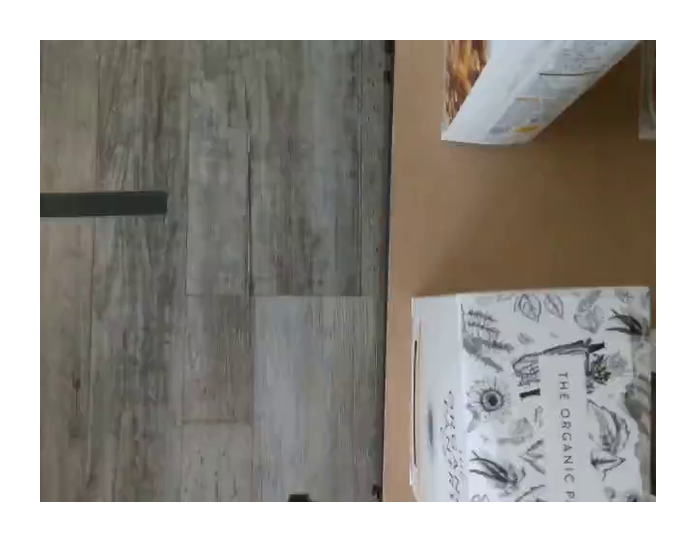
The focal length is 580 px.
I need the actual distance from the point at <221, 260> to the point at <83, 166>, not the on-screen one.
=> About 132 millimetres.
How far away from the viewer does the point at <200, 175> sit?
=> About 459 millimetres.
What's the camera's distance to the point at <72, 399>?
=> About 450 millimetres.
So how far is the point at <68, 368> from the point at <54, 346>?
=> About 20 millimetres.
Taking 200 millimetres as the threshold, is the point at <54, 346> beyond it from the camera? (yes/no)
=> Yes.
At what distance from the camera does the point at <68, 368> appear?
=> About 451 millimetres.
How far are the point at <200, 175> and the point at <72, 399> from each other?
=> About 199 millimetres.
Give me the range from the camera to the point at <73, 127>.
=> About 463 millimetres.
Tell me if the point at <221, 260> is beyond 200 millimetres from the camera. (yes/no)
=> Yes.
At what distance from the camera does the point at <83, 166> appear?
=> About 460 millimetres.
